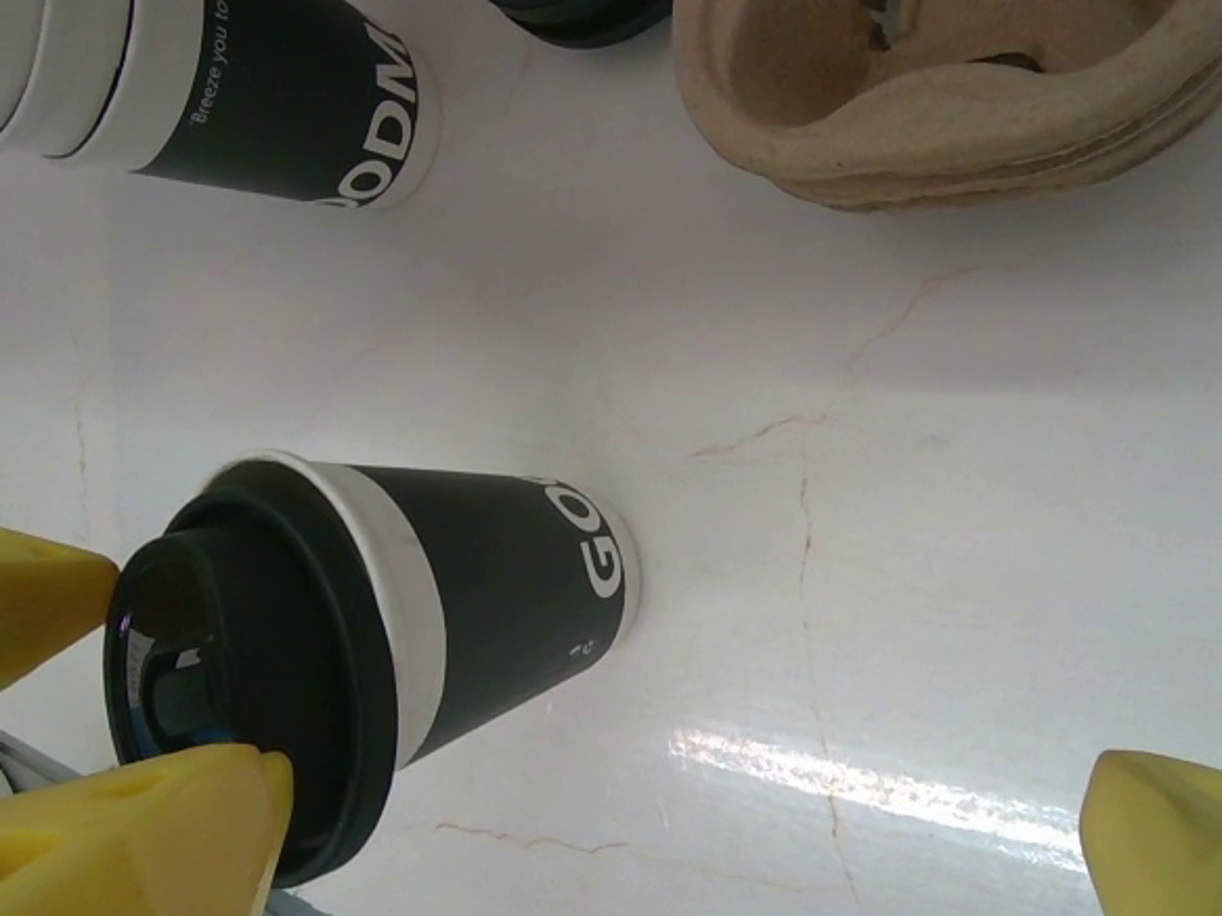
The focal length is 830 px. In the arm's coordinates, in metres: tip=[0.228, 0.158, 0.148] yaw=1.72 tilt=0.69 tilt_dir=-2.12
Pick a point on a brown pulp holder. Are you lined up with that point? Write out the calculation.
Brown pulp holder: pixel (998, 95)
Where the gripper would land if lowered straight down: (965, 609)
Offset right in the picture ≈ 0.020 m
Offset up in the picture ≈ 0.097 m
Picture right, in the arm's axes = (cos(yaw), sin(yaw)) = (cos(1.72), sin(1.72)) = (-0.149, 0.989)
Picture up, in the arm's axes = (-sin(yaw), cos(yaw)) = (-0.989, -0.149)
Move = offset right × picture right + offset up × picture up = 0.020 × (-0.149, 0.989) + 0.097 × (-0.989, -0.149) = (-0.099, 0.005) m
Goal = tip + move = (0.228, 0.158) + (-0.099, 0.005) = (0.129, 0.163) m
Length of the move = √((-0.099)² + 0.005²) = 0.099 m
Lined up (within 0.02 m)? 0.099 ≥ 0.02, so no
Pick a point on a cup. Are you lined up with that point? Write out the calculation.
Cup: pixel (342, 619)
Where the gripper would land if lowered straight down: (965, 609)
Offset right in the picture ≈ -0.093 m
Offset up in the picture ≈ 0.005 m
Picture right, in the arm's axes = (cos(yaw), sin(yaw)) = (cos(1.72), sin(1.72)) = (-0.149, 0.989)
Picture up, in the arm's axes = (-sin(yaw), cos(yaw)) = (-0.989, -0.149)
Move = offset right × picture right + offset up × picture up = -0.093 × (-0.149, 0.989) + 0.005 × (-0.989, -0.149) = (0.009, -0.093) m
Goal = tip + move = (0.228, 0.158) + (0.009, -0.093) = (0.237, 0.065) m
Length of the move = √(0.009² + (-0.093)²) = 0.093 m
Lined up (within 0.02 m)? 0.093 ≥ 0.02, so no
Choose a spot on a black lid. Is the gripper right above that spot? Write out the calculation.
Black lid: pixel (244, 621)
Where the gripper would land if lowered straight down: (965, 609)
Offset right in the picture ≈ -0.104 m
Offset up in the picture ≈ 0.006 m
Picture right, in the arm's axes = (cos(yaw), sin(yaw)) = (cos(1.72), sin(1.72)) = (-0.149, 0.989)
Picture up, in the arm's axes = (-sin(yaw), cos(yaw)) = (-0.989, -0.149)
Move = offset right × picture right + offset up × picture up = -0.104 × (-0.149, 0.989) + 0.006 × (-0.989, -0.149) = (0.010, -0.104) m
Goal = tip + move = (0.228, 0.158) + (0.010, -0.104) = (0.238, 0.054) m
Length of the move = √(0.010² + (-0.104)²) = 0.104 m
Lined up (within 0.02 m)? 0.104 ≥ 0.02, so no
